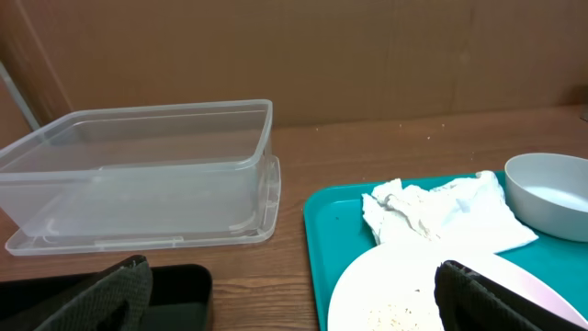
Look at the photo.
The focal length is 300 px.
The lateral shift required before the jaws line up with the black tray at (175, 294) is 109 millimeters to the left.
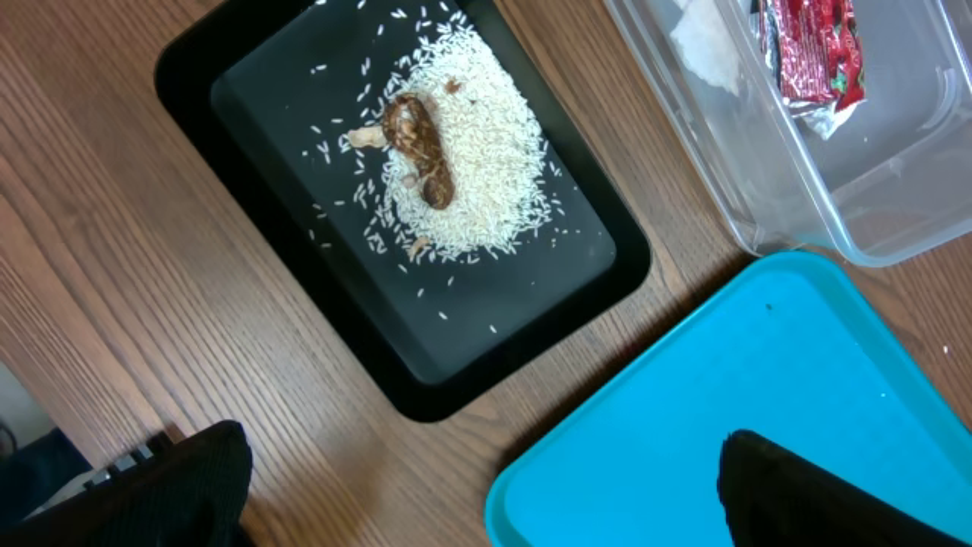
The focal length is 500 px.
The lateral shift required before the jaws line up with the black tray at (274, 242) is 142 millimeters to the left.
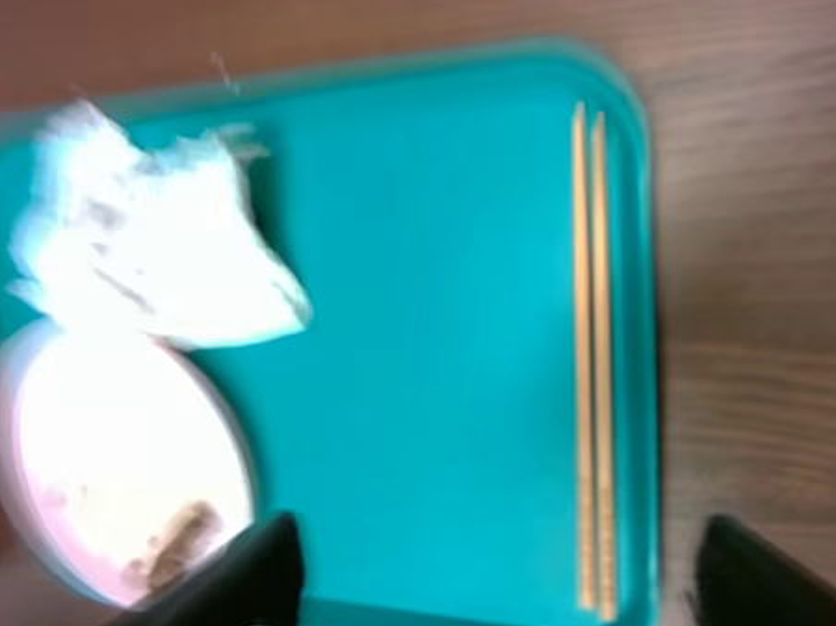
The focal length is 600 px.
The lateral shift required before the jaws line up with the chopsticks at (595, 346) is 44 millimeters to the right.
